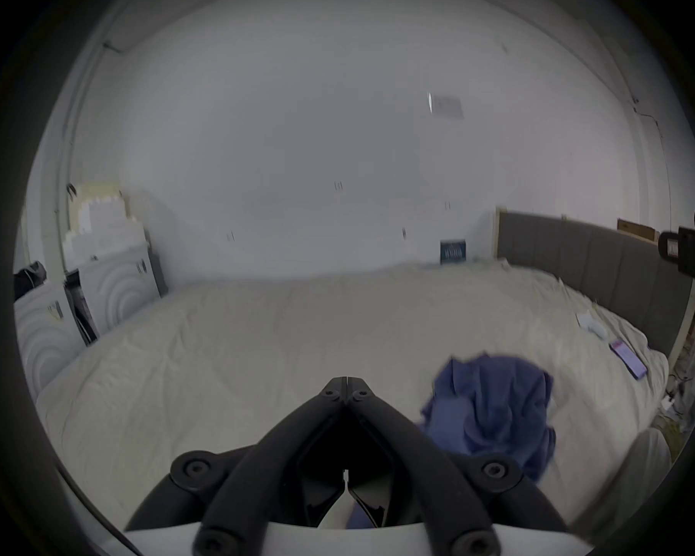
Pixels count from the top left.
### Can you tell me whether pixel (373, 113) or pixel (481, 394) is closer to the camera?
Pixel (481, 394).

### How far is pixel (455, 131) located from pixel (299, 419) (centimetres)?
Approx. 144.7 centimetres.

### which one is more distant pixel (299, 419) or pixel (455, 131)
Pixel (455, 131).

### Which has the larger distance to the camera, pixel (499, 172) or pixel (263, 309)?
Pixel (499, 172).

### How far into the scene is pixel (258, 196), counting from the camera (centimetres)?
Approx. 106.8 centimetres.

